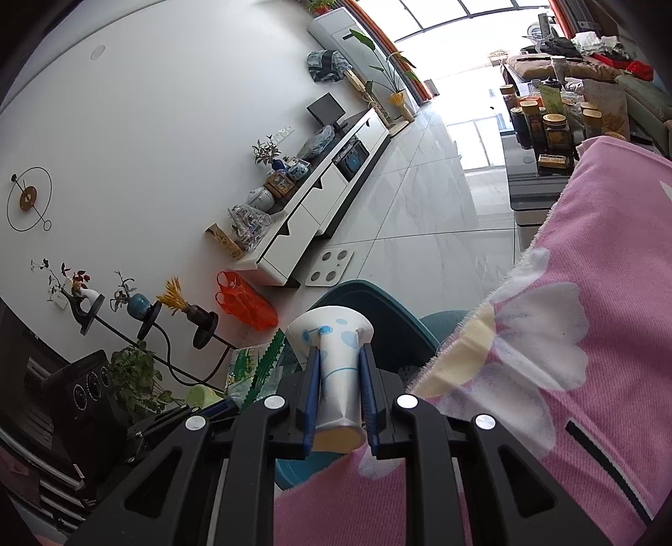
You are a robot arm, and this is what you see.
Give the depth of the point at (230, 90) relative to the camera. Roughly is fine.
4 feet

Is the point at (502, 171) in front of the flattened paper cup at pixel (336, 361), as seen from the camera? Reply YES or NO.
NO

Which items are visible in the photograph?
The view includes a paper cup, a bin, a pink floral cloth, a low cabinet, several plants, a red plastic bag, and a table with jars.

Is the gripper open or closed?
Closed around a paper cup

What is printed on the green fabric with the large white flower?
The fabric with the large white flower is pink rather than green, and the flower has a pale yellow area.

